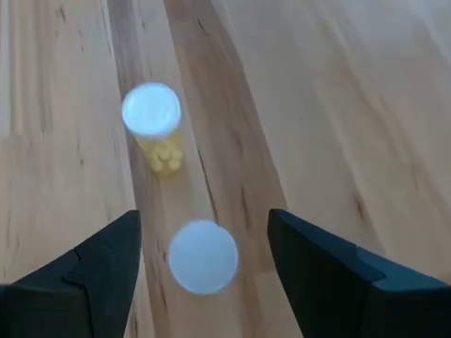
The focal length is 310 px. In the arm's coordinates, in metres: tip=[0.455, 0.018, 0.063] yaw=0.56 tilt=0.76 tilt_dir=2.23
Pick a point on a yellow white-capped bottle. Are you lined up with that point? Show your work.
Yellow white-capped bottle: at (154, 118)
Spot straight below the gripper: (210, 226)
Error right in the image ≈ -0.023 m
Error up in the image ≈ 0.046 m
Image right, in the arm's axes = (cos(yaw), sin(yaw)) = (cos(0.56), sin(0.56)) = (0.847, 0.531)
Image up, in the arm's axes = (-sin(yaw), cos(yaw)) = (-0.531, 0.847)
Move = error right * image right + error up * image up = -0.023 * (0.847, 0.531) + 0.046 * (-0.531, 0.847) = (-0.044, 0.027) m
Goal = tip + move = (0.455, 0.018) + (-0.044, 0.027) = (0.411, 0.045) m
Distance to move = sqrt((-0.044)^2 + 0.027^2) = 0.052 m
Lined up (within 0.02 m)? 0.052 >= 0.02, so no
